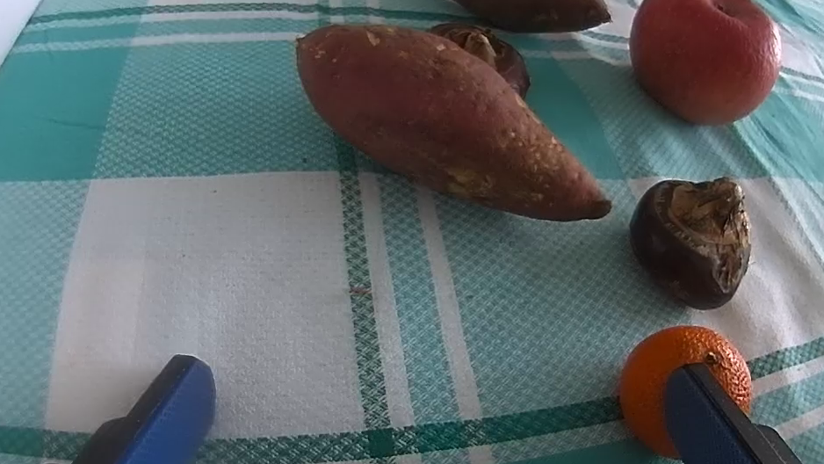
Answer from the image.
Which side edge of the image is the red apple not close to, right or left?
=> Left
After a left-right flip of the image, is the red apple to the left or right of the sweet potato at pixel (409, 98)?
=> Left
